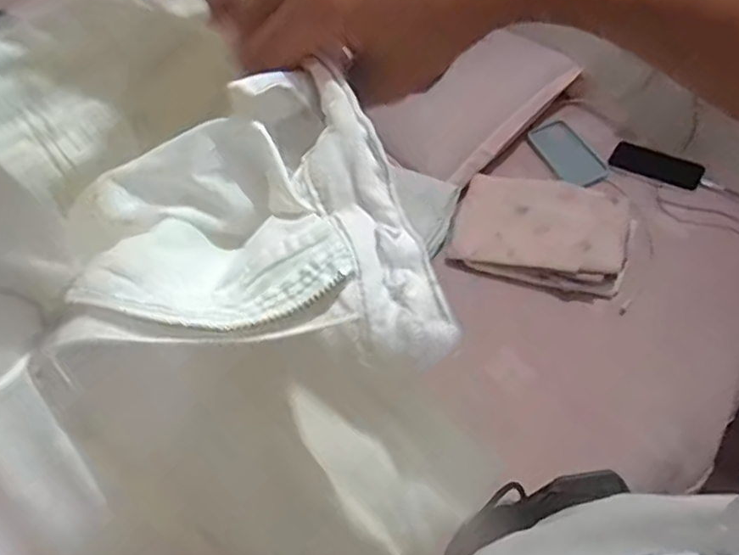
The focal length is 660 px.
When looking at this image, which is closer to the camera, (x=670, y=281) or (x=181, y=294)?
(x=181, y=294)

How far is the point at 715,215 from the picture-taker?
3.259 ft

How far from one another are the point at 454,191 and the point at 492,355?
0.282m

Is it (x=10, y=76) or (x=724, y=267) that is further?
(x=724, y=267)

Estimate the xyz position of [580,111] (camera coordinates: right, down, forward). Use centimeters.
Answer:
(36.8, -28.9, 114.5)

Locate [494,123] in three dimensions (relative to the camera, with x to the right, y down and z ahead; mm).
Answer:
(202, -249, 1064)

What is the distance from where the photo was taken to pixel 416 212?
1015 millimetres

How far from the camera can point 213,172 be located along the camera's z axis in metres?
0.295

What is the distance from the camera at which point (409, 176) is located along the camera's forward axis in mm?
1034

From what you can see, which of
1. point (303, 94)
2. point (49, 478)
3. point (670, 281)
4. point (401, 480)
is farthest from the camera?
point (670, 281)

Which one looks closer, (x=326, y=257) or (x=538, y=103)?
(x=326, y=257)

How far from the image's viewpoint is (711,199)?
100.4cm

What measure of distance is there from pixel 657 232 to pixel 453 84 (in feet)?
1.268

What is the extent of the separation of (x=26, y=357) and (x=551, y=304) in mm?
831

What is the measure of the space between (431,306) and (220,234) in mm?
104

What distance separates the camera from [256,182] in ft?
0.977

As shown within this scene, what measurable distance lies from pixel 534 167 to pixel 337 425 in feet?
2.670

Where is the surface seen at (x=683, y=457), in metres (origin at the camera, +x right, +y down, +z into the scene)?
(0.416, 0.238, 0.866)

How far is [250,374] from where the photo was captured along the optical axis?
0.327 metres

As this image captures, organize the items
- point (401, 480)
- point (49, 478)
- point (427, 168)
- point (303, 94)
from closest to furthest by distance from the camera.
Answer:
1. point (49, 478)
2. point (303, 94)
3. point (401, 480)
4. point (427, 168)

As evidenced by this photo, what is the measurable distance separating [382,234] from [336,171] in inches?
1.34

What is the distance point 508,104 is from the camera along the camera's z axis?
1.042 meters

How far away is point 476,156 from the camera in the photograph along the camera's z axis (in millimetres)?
1097
